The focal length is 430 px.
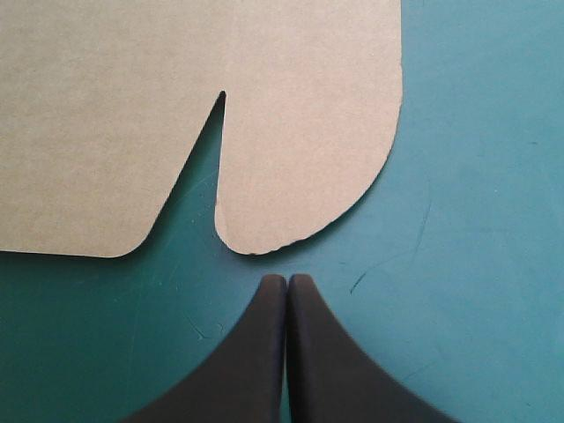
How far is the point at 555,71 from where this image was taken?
0.774ft

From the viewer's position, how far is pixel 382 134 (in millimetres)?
234

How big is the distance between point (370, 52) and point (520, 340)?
166 millimetres

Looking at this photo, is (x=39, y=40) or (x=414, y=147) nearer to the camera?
(x=414, y=147)

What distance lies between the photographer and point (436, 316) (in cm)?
20.1

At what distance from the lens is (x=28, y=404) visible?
206mm

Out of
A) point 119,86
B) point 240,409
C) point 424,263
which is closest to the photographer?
point 240,409

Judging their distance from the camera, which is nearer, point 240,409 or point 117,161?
point 240,409

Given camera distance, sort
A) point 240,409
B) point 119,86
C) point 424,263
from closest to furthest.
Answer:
point 240,409 → point 424,263 → point 119,86

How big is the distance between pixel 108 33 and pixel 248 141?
12.0 cm

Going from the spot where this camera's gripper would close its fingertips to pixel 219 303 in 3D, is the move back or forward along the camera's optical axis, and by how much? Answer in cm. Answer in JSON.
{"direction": "forward", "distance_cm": 9.0}

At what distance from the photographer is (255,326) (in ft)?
0.293

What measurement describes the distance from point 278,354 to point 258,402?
1.8cm

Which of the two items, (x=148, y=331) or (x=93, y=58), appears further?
(x=93, y=58)

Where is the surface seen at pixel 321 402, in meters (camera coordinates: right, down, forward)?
(0.006, 0.031, 0.064)

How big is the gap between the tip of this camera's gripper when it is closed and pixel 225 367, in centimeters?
4.9

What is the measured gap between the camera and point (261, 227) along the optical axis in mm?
223

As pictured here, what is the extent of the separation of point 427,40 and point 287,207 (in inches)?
5.01

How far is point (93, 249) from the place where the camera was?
0.227 meters

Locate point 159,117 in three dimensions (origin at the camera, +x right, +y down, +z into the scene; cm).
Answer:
(-7.0, -4.2, 25.1)

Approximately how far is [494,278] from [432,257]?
0.029 meters

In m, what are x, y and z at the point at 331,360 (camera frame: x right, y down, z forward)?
(0.009, 0.030, 0.078)

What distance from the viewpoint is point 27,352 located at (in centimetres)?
21.4

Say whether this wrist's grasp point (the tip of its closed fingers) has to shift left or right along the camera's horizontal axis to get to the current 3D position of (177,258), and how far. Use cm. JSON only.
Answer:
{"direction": "left", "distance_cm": 5.4}

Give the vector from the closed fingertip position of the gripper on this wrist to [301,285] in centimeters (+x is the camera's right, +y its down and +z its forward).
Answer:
(0.4, -0.8, -1.4)

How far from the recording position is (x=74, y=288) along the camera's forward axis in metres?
0.223

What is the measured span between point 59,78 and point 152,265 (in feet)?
0.443
